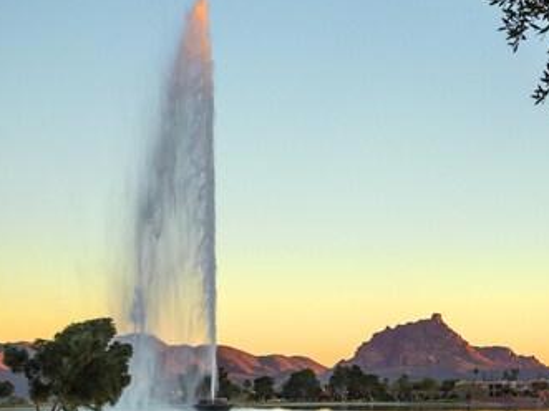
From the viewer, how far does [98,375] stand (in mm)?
71723

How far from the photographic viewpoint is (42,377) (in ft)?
237

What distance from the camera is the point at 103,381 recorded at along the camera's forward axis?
7164 cm

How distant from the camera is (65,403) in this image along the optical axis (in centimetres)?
7377

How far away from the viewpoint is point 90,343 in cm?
7120

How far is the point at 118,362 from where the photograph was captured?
240 ft

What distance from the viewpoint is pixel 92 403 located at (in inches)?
2886

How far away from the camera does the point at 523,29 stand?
10445mm

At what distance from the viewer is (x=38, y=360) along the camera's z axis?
2809 inches
